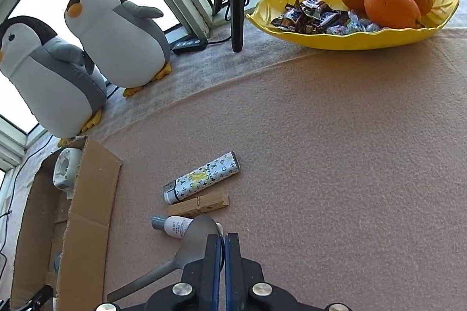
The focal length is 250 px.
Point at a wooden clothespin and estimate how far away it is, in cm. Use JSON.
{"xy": [198, 205], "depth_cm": 21.6}
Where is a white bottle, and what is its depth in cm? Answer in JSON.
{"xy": [173, 226], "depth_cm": 20.9}
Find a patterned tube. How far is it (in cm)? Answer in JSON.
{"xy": [201, 176], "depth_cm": 23.0}
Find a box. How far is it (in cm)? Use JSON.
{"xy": [82, 219], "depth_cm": 23.1}
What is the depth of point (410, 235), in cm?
13.7
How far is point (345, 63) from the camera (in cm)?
22.7
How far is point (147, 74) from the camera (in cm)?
36.2
